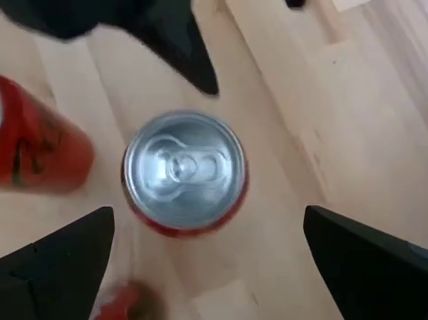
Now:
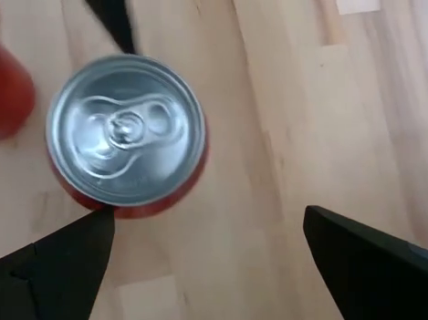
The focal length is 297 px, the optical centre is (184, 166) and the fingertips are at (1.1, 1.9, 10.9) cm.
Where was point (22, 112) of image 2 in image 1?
[85, 166]
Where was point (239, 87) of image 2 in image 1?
[261, 100]
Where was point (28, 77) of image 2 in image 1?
[87, 137]
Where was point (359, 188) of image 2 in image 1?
[400, 169]
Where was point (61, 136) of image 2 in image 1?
[134, 175]
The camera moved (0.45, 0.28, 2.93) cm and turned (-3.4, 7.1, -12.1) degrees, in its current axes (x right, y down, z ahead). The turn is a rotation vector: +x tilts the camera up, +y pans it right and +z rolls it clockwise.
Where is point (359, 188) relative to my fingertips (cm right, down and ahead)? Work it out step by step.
Same point in image 1: (400, 169)
Lens distortion: small, but the shift is too small to rely on once the turn is undone
Depth ≈ 24.5 cm
Right of the camera ≈ 14.6 cm
Down from the camera ≈ 1.8 cm
Offset = (right, down, depth) − fingertips = (14.6, 1.8, 24.5) − (1.1, 1.9, 10.9) = (13.5, -0.1, 13.6) cm
Between the fingers? no
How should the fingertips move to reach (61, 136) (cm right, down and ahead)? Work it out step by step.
Same point in image 1: (134, 175)
Lens distortion: small
With the camera's turn undone = (134, 175) rotated by (3.4, -7.1, 12.1) degrees = (96, 143)
Disparity in x = 96 − 61 = 35 px
Pixels from centre = 96 − 184 = -88 px
Depth = (focal length × move right − pixels from centre × move ahead) / disparity = (297 × 0.45 − (-88) × 2.93) / 35 = (133.65 − (-257.84)) / 35 = 391.49 / 35 = 11.2 cm
Right of the camera = (x − centre x) × depth / focal length = (61 − 184) × 11.2 / 297 = -4.6 cm
Down from the camera = (y − centre y) × depth / focal length = (136 − 166) × 11.2 / 297 = -1.1 cm
Offset = (right, down, depth) − fingertips = (-4.6, -1.1, 11.2) − (1.1, 1.9, 10.9) = (-5.7, -3.0, 0.3) cm
Between the fingers? no
